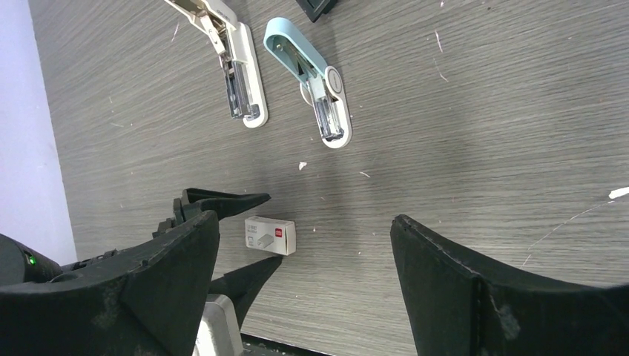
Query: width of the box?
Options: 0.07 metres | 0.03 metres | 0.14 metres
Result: 0.03 metres
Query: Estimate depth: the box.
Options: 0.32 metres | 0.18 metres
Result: 0.32 metres
